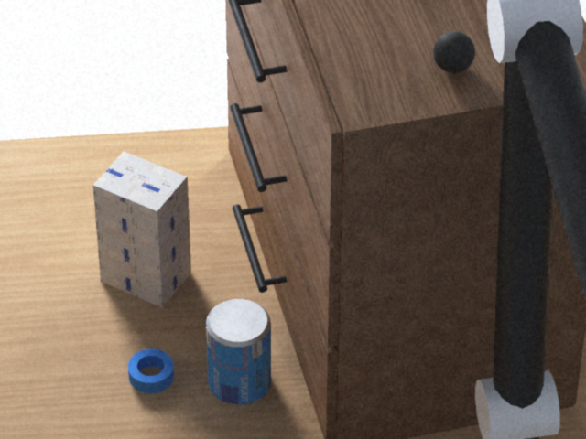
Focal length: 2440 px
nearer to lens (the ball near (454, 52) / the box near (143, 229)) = The ball.
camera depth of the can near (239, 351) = 2.78 m.
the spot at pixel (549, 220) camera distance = 2.45 m.
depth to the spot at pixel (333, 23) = 2.56 m.
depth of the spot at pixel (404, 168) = 2.50 m.
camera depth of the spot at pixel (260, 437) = 2.82 m.
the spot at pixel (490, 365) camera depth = 2.76 m.
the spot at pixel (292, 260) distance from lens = 2.81 m.
